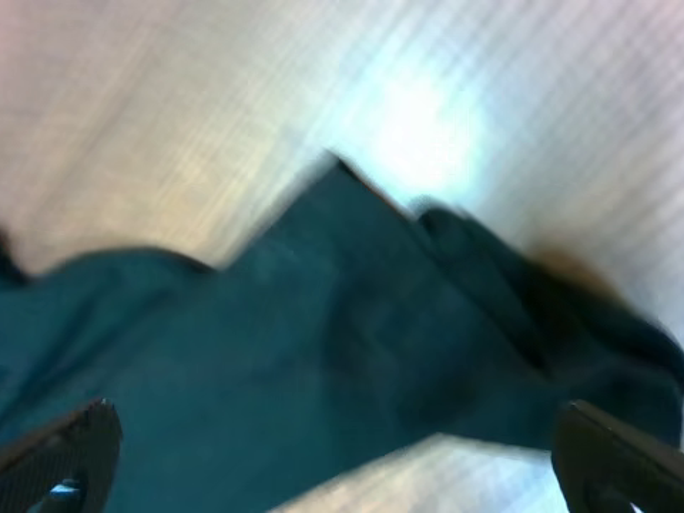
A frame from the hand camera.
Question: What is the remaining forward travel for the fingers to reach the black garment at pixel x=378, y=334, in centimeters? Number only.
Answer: 11.9

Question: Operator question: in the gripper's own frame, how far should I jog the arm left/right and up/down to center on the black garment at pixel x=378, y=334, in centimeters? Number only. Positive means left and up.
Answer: [-2.1, -5.9]

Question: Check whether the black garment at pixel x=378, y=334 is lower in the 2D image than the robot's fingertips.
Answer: no

